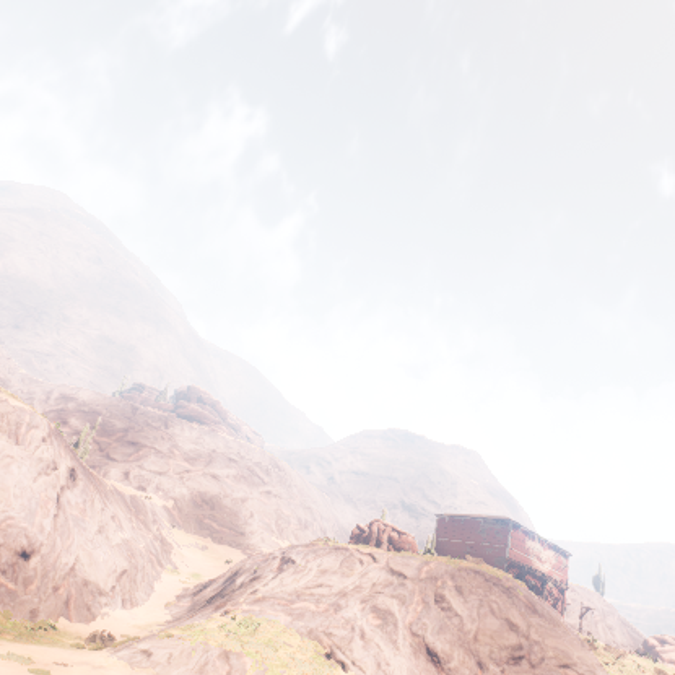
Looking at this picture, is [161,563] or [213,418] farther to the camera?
[213,418]

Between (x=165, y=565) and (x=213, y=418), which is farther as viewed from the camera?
(x=213, y=418)

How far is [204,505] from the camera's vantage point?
57.2m

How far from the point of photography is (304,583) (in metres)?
29.0

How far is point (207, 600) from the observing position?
104ft

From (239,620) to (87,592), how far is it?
9195mm

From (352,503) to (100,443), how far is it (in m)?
37.0

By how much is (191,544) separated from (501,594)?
1194 inches

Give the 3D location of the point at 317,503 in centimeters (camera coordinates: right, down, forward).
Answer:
(-232, 2219, 7026)

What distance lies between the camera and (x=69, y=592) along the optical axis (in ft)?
88.3

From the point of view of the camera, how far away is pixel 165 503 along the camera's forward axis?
177ft

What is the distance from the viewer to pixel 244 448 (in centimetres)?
6813

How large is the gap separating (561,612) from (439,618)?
940 inches

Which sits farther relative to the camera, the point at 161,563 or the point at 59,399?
the point at 59,399

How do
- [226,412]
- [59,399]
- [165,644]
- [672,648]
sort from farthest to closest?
1. [226,412]
2. [59,399]
3. [672,648]
4. [165,644]

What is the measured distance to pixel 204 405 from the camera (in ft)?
244

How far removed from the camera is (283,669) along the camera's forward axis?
20.1 metres

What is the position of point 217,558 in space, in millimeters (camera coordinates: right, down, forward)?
(-10415, 19576, 47276)

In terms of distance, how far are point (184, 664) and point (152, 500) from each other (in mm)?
34581

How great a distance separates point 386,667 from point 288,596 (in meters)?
7.11

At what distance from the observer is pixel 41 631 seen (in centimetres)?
2349

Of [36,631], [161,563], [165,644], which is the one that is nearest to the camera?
[165,644]

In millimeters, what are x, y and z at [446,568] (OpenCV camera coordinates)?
(6214, 12990, 29209)
